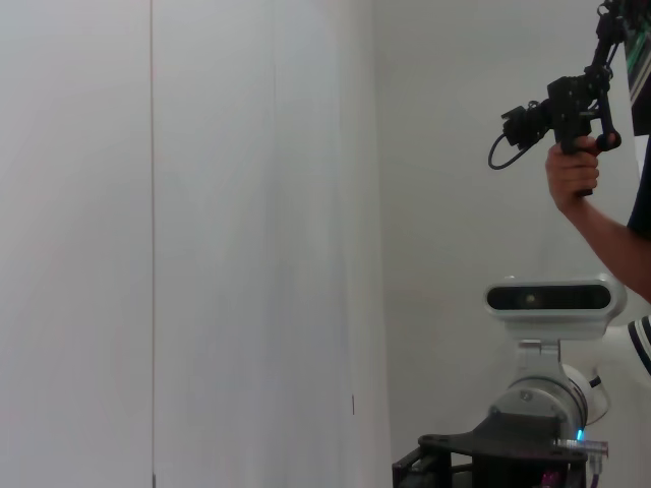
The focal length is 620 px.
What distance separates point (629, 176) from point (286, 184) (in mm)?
983

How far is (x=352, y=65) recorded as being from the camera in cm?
154.4

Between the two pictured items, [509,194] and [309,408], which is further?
[509,194]

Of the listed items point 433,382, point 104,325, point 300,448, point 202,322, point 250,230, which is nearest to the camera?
point 104,325

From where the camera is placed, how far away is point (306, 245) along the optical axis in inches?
44.20

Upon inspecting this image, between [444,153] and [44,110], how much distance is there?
52.33 inches

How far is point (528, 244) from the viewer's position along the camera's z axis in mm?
1624

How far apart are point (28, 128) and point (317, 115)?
0.796 meters

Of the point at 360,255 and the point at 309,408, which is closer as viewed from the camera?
the point at 309,408

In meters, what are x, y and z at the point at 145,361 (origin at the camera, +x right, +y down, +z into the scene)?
(-0.176, 0.117, 0.635)

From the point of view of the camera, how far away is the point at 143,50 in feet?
2.213

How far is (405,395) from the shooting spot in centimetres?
165.4

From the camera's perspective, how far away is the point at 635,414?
1.463 meters

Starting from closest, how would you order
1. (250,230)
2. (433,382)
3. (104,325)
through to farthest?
1. (104,325)
2. (250,230)
3. (433,382)

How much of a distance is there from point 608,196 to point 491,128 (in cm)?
34.5

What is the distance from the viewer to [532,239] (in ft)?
5.323

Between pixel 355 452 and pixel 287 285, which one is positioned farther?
pixel 355 452

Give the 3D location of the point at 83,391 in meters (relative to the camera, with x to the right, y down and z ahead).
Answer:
(-0.205, 0.127, 0.545)

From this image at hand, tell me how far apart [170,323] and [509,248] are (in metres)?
1.164

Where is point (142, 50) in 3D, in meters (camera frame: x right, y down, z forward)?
(-0.189, -0.212, 0.672)

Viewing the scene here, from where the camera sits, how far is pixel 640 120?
1.692 m

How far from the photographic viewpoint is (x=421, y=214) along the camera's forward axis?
170.9 cm

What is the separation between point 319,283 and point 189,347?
49.1cm
